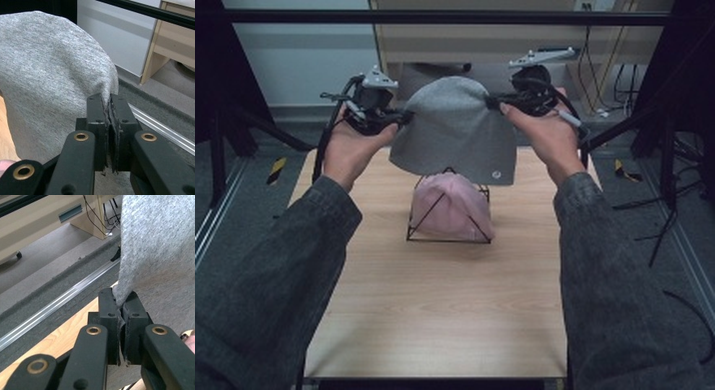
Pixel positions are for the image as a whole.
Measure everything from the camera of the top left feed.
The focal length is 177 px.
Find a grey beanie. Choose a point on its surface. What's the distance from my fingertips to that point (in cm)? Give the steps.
Where the fingertips would meet: pixel (103, 107), depth ≈ 11.2 cm
Grey beanie: pixel (41, 77), depth ≈ 12.6 cm
Ahead = object depth - fingertip depth = 12.6 - 11.2 = 1.4 cm
Right of the fingertips ≈ -4.4 cm
Down from the fingertips ≈ -2.1 cm
Straight-line distance = sqrt(ahead^2 + right^2 + down^2) = sqrt(1.4^2 + (-4.4)^2 + (-2.1)^2) = 5.1 cm
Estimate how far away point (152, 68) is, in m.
1.51
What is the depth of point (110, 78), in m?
0.12
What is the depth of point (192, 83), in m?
1.54
